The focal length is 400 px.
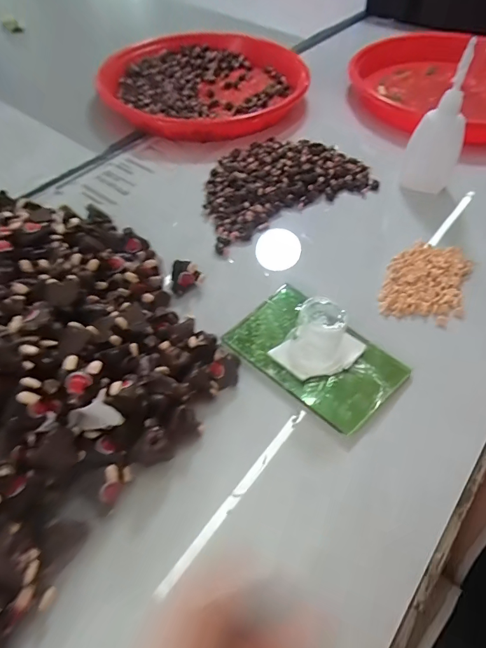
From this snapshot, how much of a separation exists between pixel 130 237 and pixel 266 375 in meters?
0.154

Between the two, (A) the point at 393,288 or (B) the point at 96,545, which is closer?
(B) the point at 96,545

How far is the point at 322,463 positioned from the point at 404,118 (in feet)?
1.204

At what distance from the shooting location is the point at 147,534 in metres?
0.205

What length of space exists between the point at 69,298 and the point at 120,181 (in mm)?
182

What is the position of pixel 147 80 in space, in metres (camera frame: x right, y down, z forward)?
(-0.115, -0.293, 0.487)

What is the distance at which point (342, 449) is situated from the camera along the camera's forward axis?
0.746ft

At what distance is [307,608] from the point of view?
189 millimetres

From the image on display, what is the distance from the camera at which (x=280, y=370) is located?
0.253 meters

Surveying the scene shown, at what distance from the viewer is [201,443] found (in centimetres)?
22.7

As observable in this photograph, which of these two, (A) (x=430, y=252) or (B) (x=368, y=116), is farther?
(B) (x=368, y=116)

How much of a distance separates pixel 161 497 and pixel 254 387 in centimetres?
8.1

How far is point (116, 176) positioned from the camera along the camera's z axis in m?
0.384

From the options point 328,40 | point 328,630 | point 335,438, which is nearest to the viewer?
point 328,630

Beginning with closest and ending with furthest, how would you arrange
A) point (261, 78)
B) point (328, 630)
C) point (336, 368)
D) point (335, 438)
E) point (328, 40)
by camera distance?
point (328, 630), point (335, 438), point (336, 368), point (261, 78), point (328, 40)

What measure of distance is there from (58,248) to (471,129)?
1.297 ft

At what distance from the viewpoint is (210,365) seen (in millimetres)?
247

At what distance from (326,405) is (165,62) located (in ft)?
1.576

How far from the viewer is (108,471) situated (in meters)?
0.201

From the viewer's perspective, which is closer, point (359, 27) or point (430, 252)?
point (430, 252)

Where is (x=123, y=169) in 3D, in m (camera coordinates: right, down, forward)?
(-0.116, -0.149, 0.392)

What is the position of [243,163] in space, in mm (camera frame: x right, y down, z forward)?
(0, -153, 386)

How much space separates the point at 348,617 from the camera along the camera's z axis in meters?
0.188
